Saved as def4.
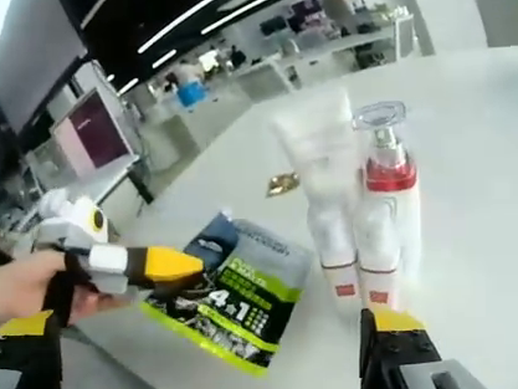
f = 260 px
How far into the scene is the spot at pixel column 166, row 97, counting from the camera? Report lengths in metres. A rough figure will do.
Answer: 3.2
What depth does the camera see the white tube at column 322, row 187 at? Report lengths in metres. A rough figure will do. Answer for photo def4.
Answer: 0.2
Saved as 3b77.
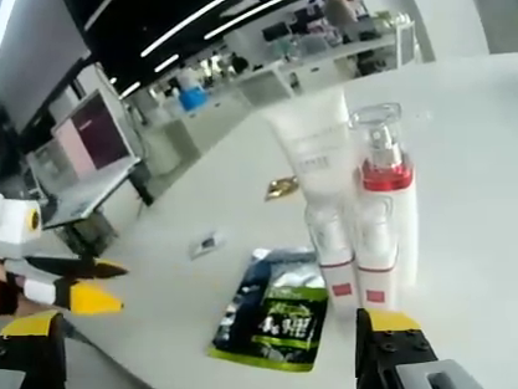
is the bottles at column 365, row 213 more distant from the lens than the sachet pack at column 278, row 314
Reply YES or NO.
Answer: NO
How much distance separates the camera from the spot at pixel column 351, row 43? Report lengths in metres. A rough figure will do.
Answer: 2.8
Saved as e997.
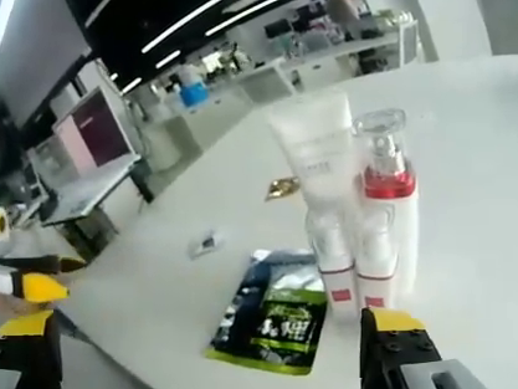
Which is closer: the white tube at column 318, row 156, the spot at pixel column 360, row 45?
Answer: white tube at column 318, row 156
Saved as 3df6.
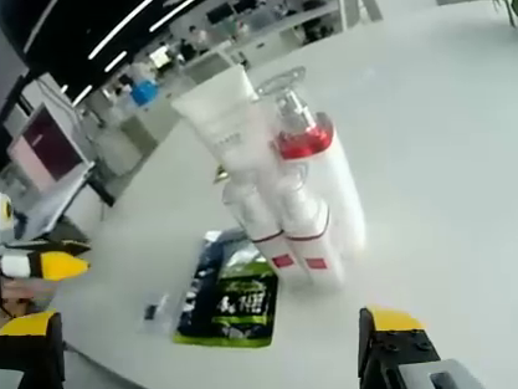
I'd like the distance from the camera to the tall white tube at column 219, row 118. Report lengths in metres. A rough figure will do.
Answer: 0.2
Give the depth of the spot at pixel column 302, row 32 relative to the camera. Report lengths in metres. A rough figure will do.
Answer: 2.8
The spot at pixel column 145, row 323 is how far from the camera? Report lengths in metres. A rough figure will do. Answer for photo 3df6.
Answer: 0.3
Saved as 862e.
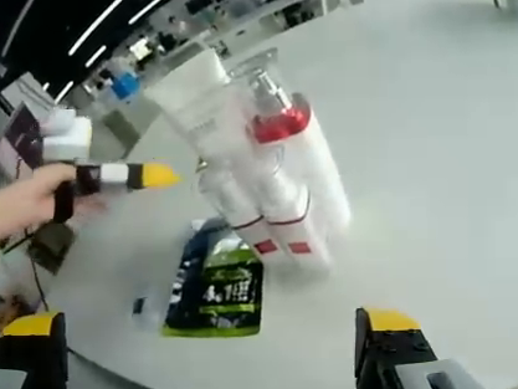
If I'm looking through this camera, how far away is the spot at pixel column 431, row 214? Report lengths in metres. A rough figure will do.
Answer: 0.2
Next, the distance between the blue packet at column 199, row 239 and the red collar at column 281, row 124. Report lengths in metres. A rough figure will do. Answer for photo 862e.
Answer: 0.2
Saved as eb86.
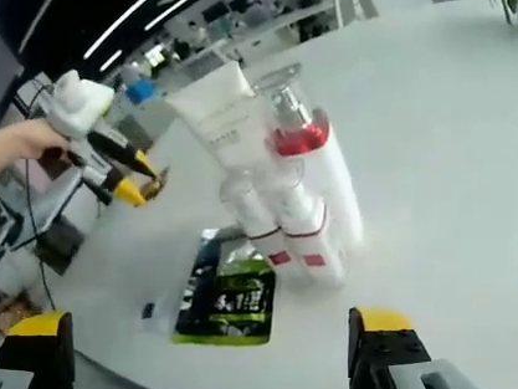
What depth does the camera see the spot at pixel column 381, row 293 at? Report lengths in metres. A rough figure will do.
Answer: 0.2
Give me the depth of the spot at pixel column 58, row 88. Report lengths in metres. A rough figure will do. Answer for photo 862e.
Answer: 3.4
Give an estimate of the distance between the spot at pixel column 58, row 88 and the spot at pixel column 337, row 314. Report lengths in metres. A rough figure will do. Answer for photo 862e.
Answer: 5.1
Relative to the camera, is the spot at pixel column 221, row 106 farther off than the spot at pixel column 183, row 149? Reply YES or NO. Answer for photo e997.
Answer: NO
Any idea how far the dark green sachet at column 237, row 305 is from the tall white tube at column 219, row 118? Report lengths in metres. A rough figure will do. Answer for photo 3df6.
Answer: 0.2
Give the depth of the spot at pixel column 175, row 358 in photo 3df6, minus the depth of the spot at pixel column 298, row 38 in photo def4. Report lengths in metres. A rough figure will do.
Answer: -3.4
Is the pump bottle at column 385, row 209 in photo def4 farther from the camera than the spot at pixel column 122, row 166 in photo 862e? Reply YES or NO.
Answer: NO
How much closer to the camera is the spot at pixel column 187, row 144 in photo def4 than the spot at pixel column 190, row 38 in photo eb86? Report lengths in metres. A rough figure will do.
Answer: 0.6
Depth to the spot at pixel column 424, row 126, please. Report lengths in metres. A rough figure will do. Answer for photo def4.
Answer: 0.4
